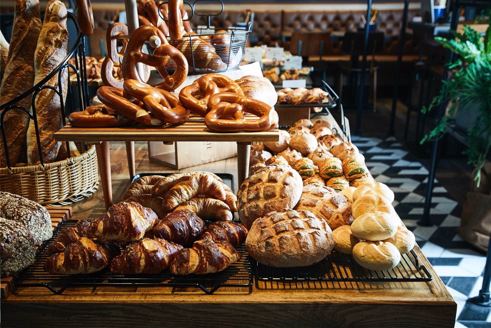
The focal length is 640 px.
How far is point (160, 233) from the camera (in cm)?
126.4
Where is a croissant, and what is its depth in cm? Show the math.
Pixel: (81, 257)
Endpoints: (44, 266), (119, 249)
Size in the image = √((119 − 44)² + (266 − 249)²) = 77 px
Actual size ≈ 14.4 cm
Depth = focal length × actual size / size in the image = 640 × 14.4 / 77 = 119.7 cm
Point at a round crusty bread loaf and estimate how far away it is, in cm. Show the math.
Pixel: (290, 239)
Endpoints: (245, 240), (333, 238)
Size in the image = √((333 − 245)² + (240 − 238)²) = 88 px
Actual size ≈ 16.6 cm
Depth = focal length × actual size / size in the image = 640 × 16.6 / 88 = 120.7 cm
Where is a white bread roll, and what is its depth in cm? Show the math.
Pixel: (376, 255)
Endpoints: (353, 252), (400, 258)
Size in the image = √((400 − 353)² + (258 − 252)²) = 47 px
Actual size ≈ 8.9 cm
Depth = focal length × actual size / size in the image = 640 × 8.9 / 47 = 121.2 cm
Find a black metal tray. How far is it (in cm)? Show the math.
Pixel: (118, 280)
Endpoints: (23, 271), (251, 278)
Size in the image = √((251 − 23)² + (278 − 271)²) = 228 px
Actual size ≈ 43.2 cm
Depth = focal length × actual size / size in the image = 640 × 43.2 / 228 = 121.3 cm
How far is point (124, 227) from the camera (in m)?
1.231
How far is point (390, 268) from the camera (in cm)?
121.1
